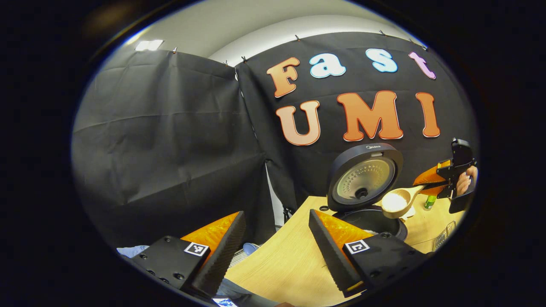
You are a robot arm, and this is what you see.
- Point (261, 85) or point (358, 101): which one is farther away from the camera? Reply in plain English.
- In this photo, of point (261, 85) and point (358, 101), the more distant one is point (261, 85).
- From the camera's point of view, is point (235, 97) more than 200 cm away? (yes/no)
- no
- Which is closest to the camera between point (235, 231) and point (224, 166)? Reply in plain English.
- In the depth comparison of point (235, 231) and point (224, 166), the closer one is point (235, 231).
